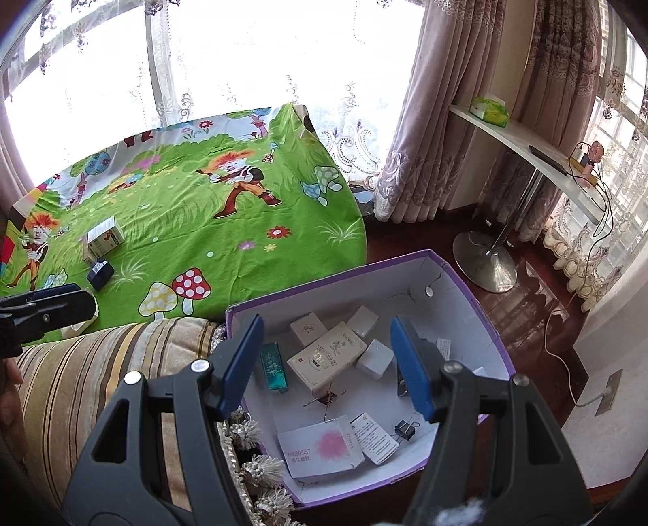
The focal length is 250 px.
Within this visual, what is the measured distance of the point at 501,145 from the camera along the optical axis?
1073 millimetres

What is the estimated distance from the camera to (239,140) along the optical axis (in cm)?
58.6

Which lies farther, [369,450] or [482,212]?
[482,212]

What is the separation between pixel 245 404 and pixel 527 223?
1612 millimetres

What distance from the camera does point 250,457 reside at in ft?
0.498

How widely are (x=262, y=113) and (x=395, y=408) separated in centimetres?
78.8

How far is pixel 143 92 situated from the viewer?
1.692 feet

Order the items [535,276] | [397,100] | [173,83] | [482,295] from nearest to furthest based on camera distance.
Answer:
[173,83], [397,100], [482,295], [535,276]

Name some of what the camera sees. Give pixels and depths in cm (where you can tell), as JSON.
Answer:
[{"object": "metal stand", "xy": [486, 263], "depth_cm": 113.5}, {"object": "purple-walled box", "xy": [326, 283], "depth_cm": 31.3}, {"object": "carton", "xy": [105, 237]}, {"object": "binder clip", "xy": [405, 429], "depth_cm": 26.1}, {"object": "wall socket", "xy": [608, 393]}]

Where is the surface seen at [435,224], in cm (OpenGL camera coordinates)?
(61.6, 15.7, -133.5)

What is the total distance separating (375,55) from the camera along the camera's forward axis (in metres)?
0.680

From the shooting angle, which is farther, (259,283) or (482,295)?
(482,295)

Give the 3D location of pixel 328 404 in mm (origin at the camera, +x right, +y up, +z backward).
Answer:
(1, -202, -286)

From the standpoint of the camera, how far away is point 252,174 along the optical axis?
0.483 m

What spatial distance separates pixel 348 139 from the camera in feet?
3.177

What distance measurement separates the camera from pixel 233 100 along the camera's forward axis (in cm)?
64.7

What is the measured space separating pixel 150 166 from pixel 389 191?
93.6 cm

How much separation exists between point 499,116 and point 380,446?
3.332ft
